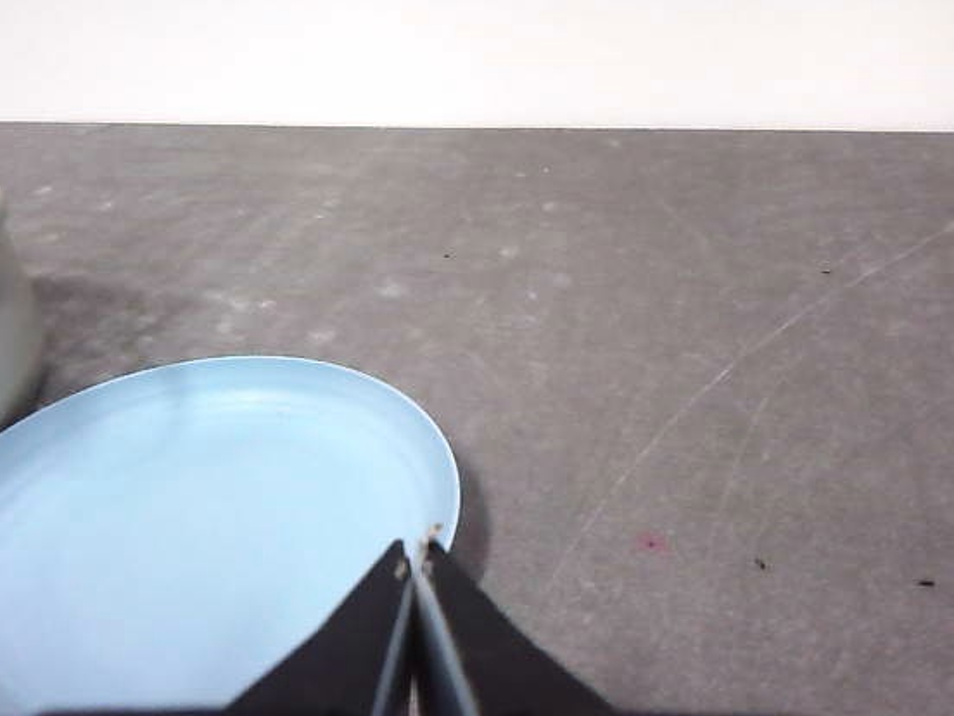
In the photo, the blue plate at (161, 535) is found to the left of the gripper.
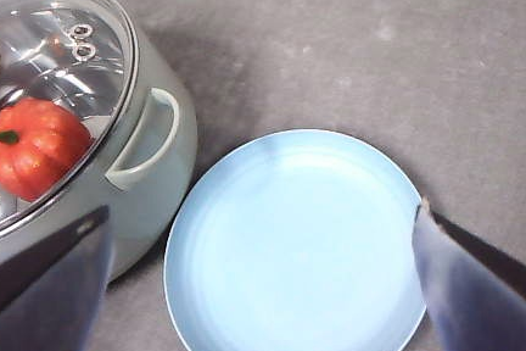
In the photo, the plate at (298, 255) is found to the right of the gripper.
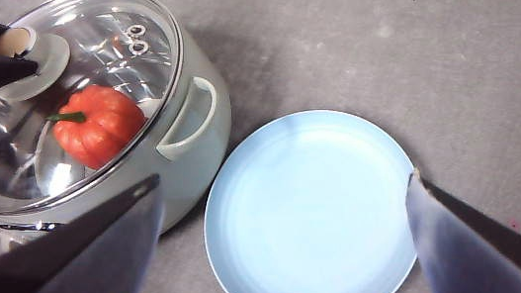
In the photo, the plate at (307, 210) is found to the right of the gripper.
